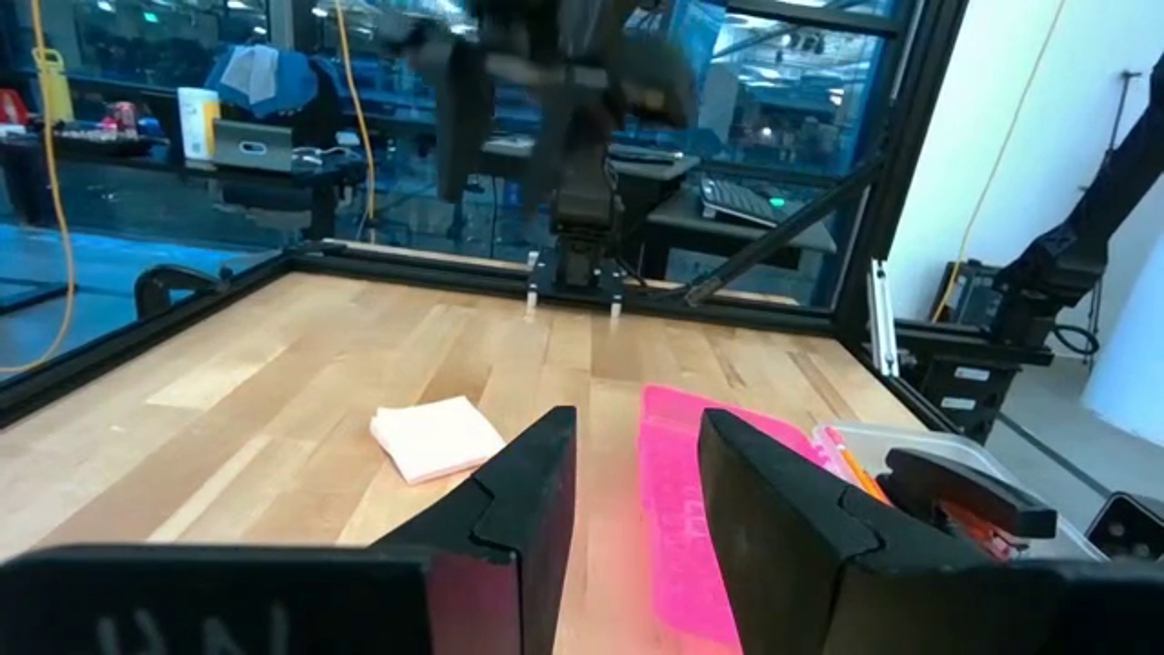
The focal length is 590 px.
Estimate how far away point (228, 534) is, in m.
0.320
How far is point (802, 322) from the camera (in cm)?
79.3
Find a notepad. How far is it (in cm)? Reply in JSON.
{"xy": [439, 437], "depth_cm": 42.2}
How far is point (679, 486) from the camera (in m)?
0.416
